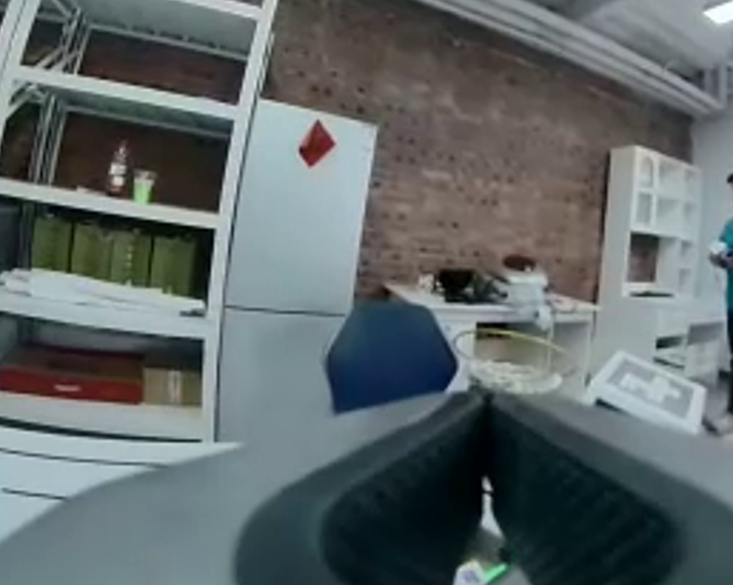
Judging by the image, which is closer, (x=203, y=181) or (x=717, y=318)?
(x=203, y=181)

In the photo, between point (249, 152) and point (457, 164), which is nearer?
point (249, 152)

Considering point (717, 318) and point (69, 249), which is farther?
point (717, 318)

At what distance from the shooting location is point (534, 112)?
2605mm

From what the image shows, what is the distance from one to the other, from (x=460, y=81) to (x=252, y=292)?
70.20 inches

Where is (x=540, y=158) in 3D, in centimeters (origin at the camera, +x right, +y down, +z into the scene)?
(118.6, -90.2, 268.4)

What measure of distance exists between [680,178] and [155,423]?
12.373 feet

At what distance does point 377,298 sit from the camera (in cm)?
253.4

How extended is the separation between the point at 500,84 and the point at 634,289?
1877 millimetres

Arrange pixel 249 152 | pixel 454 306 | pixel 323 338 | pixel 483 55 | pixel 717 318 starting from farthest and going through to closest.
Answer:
pixel 717 318 → pixel 483 55 → pixel 454 306 → pixel 323 338 → pixel 249 152

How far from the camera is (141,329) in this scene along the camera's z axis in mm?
1652

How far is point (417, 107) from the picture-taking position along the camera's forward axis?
2.373 metres

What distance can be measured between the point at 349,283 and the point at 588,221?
81.36 inches

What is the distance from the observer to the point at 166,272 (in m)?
1.821

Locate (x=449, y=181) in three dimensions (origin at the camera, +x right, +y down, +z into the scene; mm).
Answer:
(493, -671, 2525)

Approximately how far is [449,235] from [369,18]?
55.23 inches

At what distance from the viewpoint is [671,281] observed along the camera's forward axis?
9.861 ft

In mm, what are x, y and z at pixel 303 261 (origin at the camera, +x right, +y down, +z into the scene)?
(-253, -122, 1772)

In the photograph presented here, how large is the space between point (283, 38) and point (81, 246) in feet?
4.683

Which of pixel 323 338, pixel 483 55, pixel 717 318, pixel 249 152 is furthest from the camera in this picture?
pixel 717 318

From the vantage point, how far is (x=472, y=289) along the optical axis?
2256mm

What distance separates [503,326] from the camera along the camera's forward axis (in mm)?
2603

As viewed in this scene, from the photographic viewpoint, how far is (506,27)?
7.320ft
